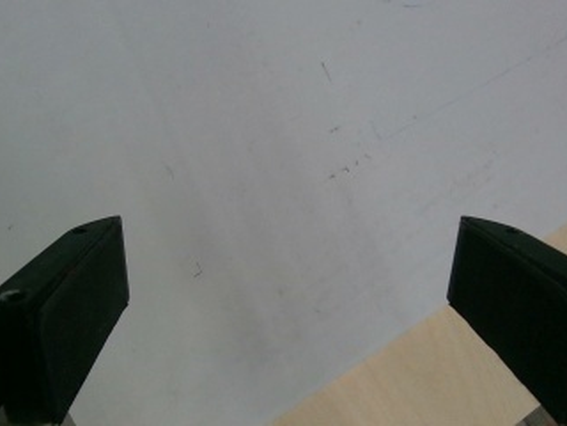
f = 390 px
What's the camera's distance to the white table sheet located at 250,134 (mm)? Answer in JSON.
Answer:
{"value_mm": 247}
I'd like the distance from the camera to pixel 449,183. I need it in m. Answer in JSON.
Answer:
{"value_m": 0.285}
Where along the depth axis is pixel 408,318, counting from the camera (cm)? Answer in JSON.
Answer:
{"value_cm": 26.9}
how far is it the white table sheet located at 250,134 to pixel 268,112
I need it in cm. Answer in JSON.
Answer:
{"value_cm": 1.9}
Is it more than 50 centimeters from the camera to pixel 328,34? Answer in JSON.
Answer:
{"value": false}
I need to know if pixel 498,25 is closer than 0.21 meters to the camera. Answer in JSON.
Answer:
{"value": false}
